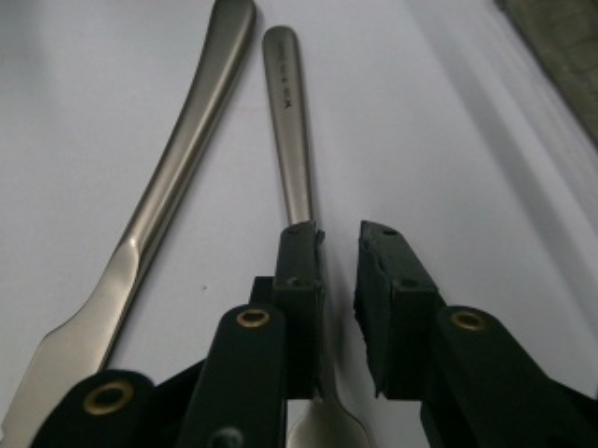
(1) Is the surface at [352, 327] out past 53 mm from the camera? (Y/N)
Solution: Y.
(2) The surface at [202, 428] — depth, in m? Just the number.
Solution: 0.048
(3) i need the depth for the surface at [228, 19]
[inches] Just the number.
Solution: 6.0
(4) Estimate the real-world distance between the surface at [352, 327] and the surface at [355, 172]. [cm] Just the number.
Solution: 5.0
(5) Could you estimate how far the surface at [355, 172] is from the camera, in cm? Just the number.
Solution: 13.4
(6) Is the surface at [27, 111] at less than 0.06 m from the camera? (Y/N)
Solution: N.
